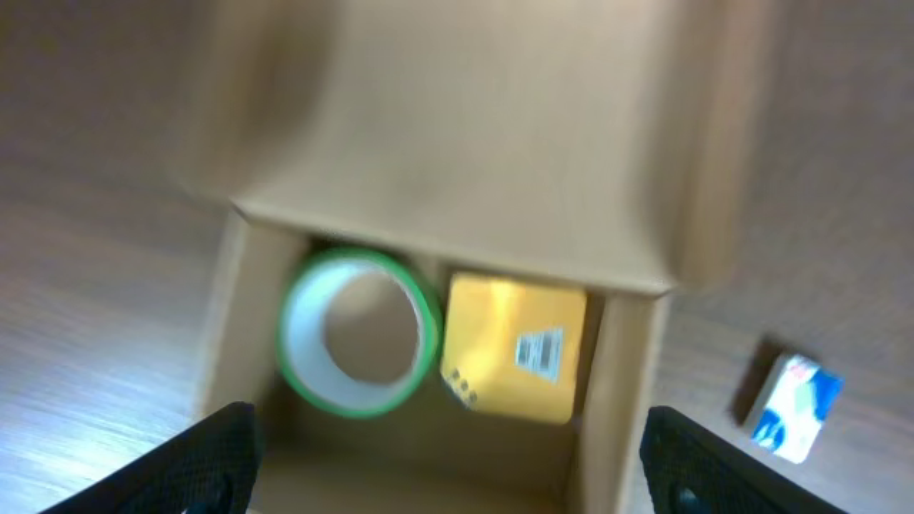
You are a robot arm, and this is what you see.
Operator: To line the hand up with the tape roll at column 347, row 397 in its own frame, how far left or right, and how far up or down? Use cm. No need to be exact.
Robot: left 6 and down 11
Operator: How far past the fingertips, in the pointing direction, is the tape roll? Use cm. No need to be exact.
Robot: 13
